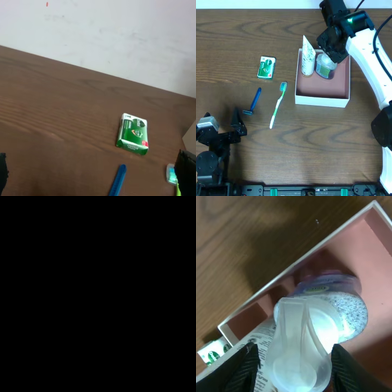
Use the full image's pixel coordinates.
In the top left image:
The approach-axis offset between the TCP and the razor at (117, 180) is 120 millimetres.
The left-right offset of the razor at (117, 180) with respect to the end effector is 47 millimetres right.
